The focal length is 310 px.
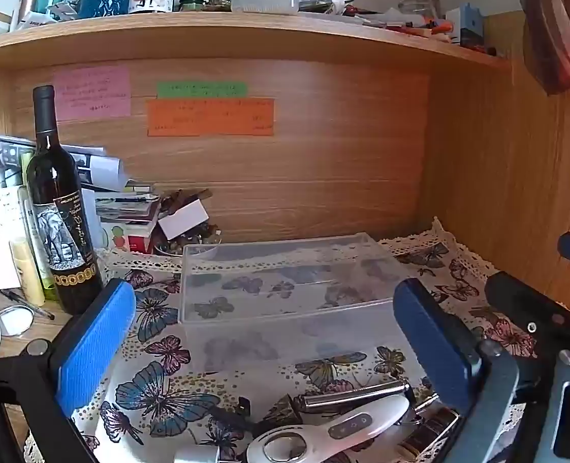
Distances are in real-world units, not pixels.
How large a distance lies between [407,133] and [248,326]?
48.4 centimetres

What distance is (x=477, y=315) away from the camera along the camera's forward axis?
1.134 ft

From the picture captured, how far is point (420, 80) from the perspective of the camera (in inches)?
20.52

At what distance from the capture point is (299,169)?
538 mm

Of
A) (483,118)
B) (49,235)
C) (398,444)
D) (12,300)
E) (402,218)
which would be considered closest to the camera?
(398,444)

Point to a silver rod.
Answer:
(355, 395)

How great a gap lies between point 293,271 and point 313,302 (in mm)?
85

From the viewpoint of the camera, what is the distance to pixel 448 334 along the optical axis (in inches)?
3.04

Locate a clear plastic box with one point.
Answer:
(289, 270)

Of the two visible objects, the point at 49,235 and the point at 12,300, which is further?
the point at 12,300

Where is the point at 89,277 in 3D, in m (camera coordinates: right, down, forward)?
(-0.244, 0.065, 0.336)

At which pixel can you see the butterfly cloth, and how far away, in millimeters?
(163, 352), 301 millimeters

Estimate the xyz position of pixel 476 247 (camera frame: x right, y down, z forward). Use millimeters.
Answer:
(326, 37, 461)

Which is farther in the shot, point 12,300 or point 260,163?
point 260,163

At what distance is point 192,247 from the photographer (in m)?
0.39

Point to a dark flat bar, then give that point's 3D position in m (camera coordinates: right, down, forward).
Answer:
(427, 430), at (0.124, 0.176, 0.209)

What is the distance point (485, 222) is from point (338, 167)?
0.28m

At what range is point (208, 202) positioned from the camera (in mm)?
520

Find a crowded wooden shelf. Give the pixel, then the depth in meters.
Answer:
(214, 35), 0.274 meters

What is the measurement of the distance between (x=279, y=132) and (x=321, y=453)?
460mm

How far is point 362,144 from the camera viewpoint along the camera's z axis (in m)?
0.55

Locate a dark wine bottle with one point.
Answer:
[58, 209]

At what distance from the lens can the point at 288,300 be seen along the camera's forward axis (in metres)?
0.41
